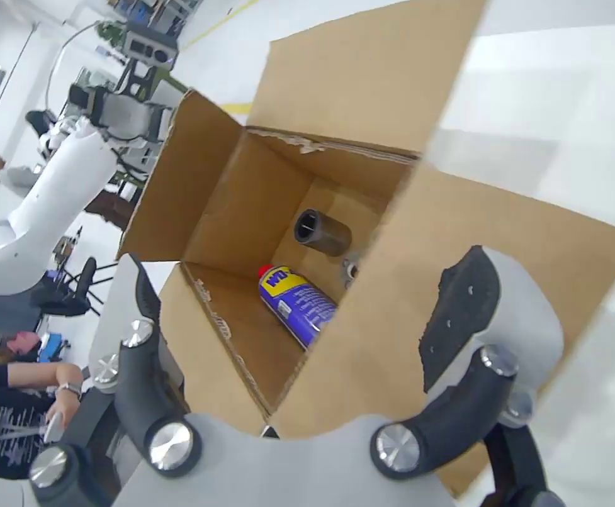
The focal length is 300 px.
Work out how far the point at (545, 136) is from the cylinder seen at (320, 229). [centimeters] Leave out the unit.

26.5

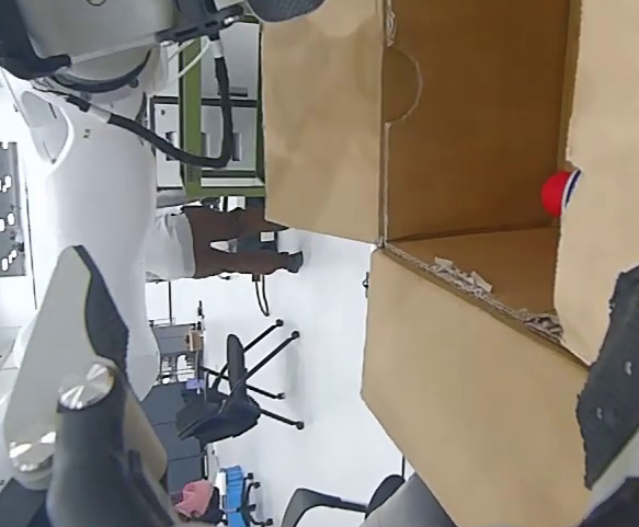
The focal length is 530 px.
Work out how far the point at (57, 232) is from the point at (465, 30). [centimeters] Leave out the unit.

30.9

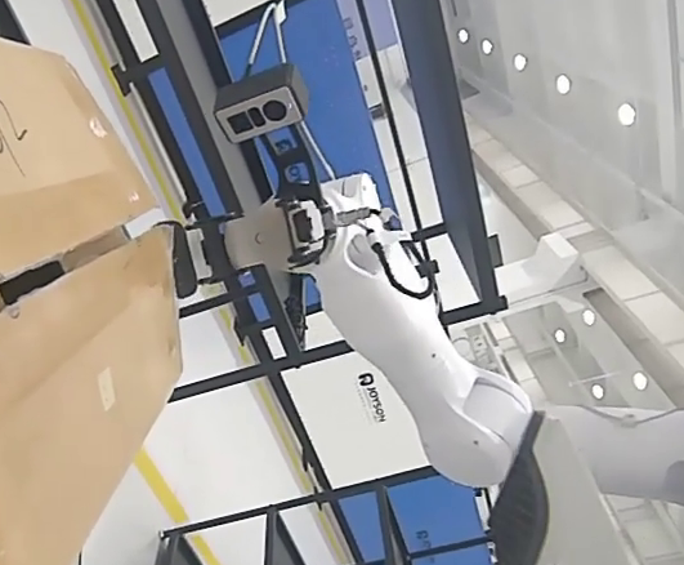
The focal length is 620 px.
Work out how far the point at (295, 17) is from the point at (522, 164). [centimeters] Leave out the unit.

436.2

